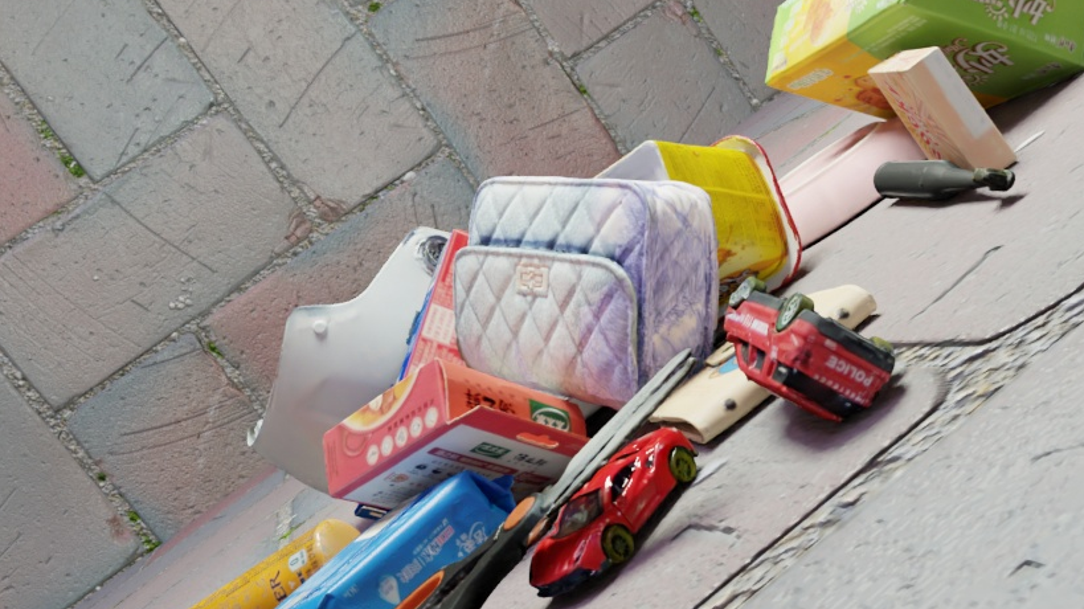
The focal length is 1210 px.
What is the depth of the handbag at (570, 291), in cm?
73.4
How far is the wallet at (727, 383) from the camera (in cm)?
63.7
